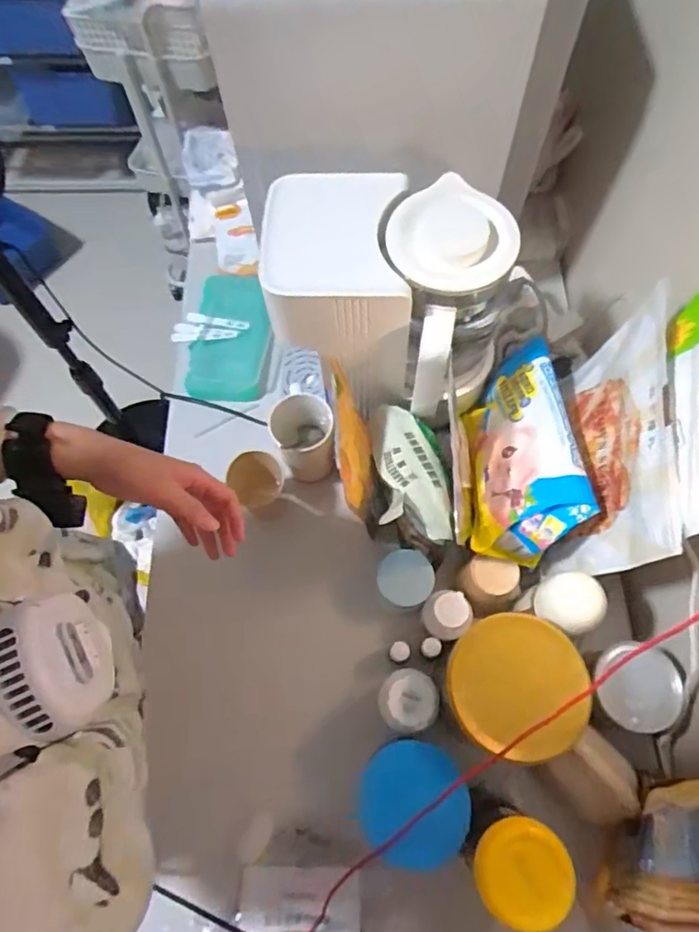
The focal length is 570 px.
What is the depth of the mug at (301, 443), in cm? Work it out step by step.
Endpoints: (301, 393), (301, 482)
Real size ≈ 11.5 cm
Size in pixels = 482 - 393 = 89 px
Distance = focal length · real size / size in pixels = 570 · 11.5 / 89 = 73.7 cm
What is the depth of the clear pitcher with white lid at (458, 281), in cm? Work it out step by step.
Endpoints: (439, 178), (477, 399)
Real size ≈ 26.3 cm
Size in pixels = √((477 - 439)² + (399 - 178)²) = 224 px
Distance = focal length · real size / size in pixels = 570 · 26.3 / 224 = 66.9 cm
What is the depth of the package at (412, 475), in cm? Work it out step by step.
Endpoints: (402, 408), (413, 535)
Real size ≈ 14.0 cm
Size in pixels = √((413 - 402)² + (535 - 408)²) = 127 px
Distance = focal length · real size / size in pixels = 570 · 14.0 / 127 = 62.8 cm
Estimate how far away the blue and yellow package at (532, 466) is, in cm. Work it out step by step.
Endpoints: (539, 336), (525, 567)
Real size ≈ 26.3 cm
Size in pixels = √((539 - 525)² + (567 - 336)²) = 231 px
Distance = focal length · real size / size in pixels = 570 · 26.3 / 231 = 64.9 cm
